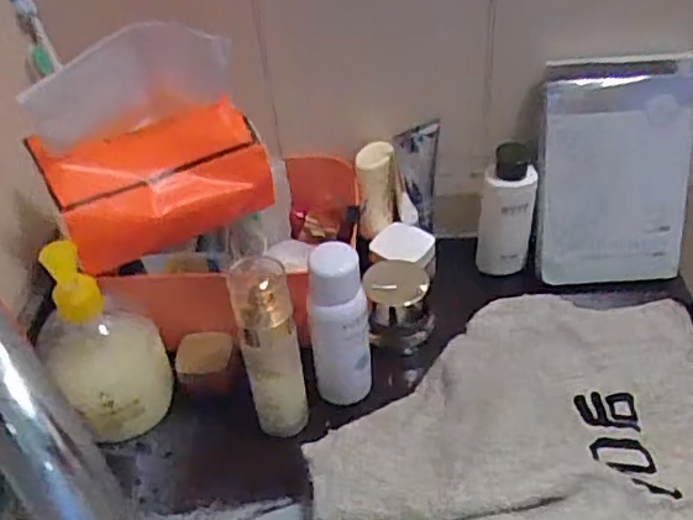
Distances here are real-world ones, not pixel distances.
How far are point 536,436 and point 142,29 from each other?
400 millimetres

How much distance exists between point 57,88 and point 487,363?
370 millimetres

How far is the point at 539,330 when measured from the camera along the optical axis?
23.38 inches

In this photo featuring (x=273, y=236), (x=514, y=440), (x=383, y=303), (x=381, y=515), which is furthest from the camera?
(x=273, y=236)

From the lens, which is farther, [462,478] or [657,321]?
[657,321]

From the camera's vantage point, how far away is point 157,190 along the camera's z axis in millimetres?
520

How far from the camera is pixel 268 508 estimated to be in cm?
50.7

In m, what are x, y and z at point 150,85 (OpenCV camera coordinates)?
(-0.142, -0.126, 0.514)

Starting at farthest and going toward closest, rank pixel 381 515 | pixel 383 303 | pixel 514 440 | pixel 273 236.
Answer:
pixel 273 236 → pixel 383 303 → pixel 514 440 → pixel 381 515

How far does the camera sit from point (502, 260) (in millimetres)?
654

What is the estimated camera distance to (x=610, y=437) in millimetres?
524

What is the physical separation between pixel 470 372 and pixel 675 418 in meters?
0.159

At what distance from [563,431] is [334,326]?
18.9cm

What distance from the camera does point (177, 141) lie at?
534mm

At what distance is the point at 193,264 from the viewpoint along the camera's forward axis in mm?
546

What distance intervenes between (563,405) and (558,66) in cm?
27.6

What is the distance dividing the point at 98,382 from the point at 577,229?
0.424m

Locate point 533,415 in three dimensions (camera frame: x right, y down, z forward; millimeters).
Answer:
(142, 119, 537)

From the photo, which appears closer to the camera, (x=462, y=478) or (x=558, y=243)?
(x=462, y=478)

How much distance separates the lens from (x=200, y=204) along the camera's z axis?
1.728 ft

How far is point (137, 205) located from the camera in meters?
0.506

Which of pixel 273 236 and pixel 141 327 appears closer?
pixel 141 327

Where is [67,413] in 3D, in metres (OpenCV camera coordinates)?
(-0.080, 0.044, 0.204)
